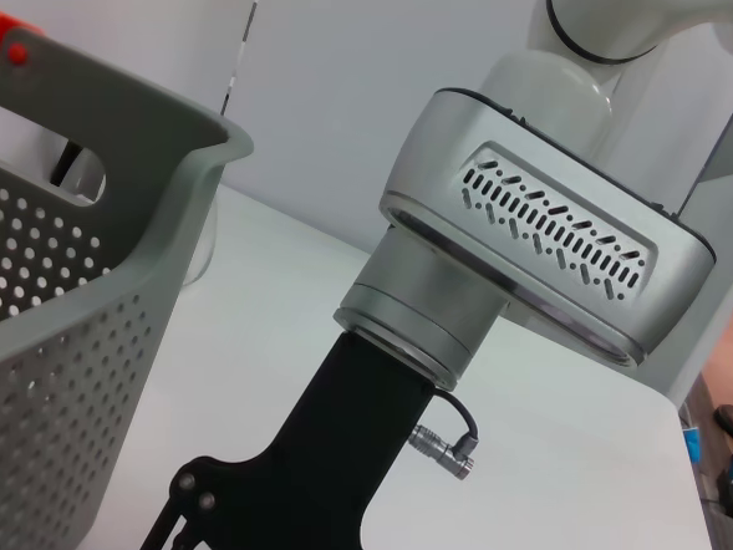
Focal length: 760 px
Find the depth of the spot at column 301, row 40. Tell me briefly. Estimated at 839 millimeters.
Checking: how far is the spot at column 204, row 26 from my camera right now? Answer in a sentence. I'd estimate 806 millimeters.
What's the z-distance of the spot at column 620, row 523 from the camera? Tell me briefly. Estimated at 523 millimeters.
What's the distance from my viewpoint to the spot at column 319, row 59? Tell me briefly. Estimated at 840 millimeters.
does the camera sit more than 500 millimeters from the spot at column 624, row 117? Yep
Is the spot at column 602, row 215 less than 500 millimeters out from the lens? Yep
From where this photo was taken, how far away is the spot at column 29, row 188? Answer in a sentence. The camera is 345 millimeters from the spot at column 29, row 188.
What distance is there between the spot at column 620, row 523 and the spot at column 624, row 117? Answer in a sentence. My estimate is 443 millimeters.
